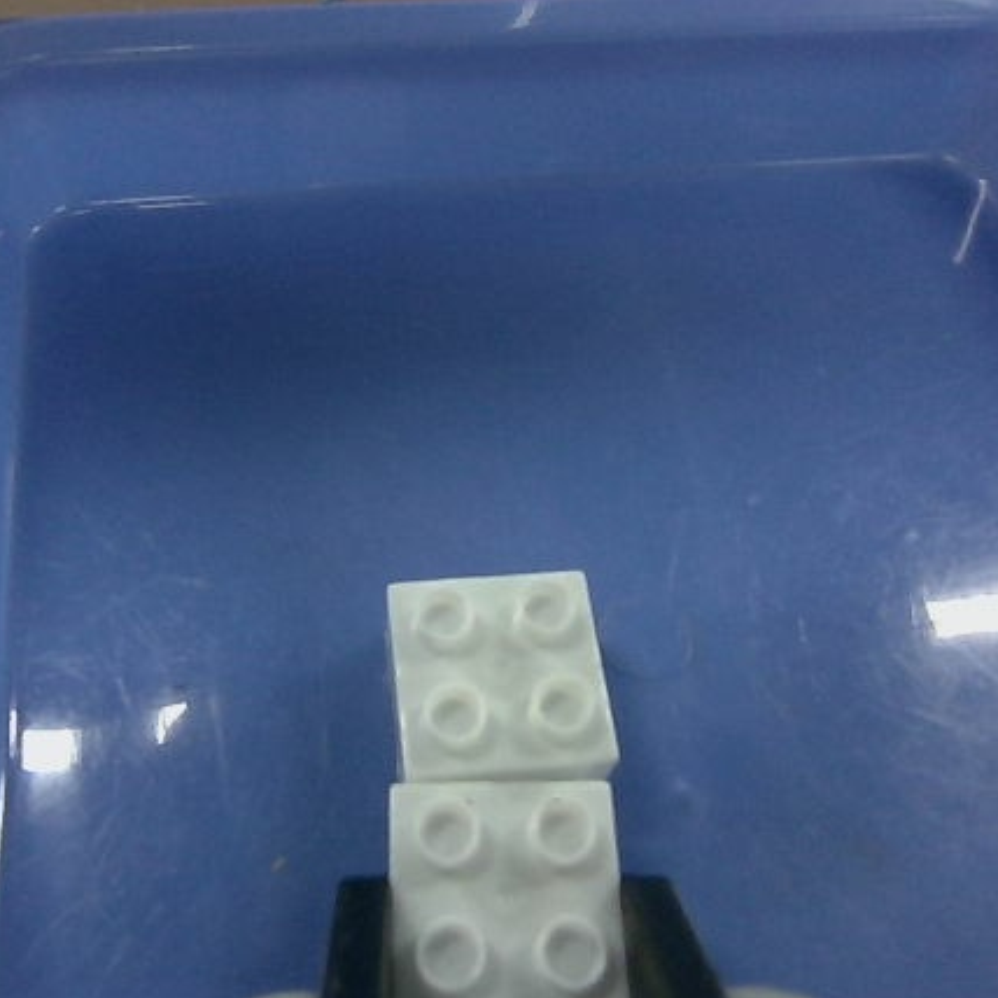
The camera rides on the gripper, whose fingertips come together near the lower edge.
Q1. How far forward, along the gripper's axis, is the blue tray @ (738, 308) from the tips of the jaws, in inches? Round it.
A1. 3 inches

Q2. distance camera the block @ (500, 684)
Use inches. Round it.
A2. 6 inches

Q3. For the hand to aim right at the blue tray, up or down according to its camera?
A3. Up

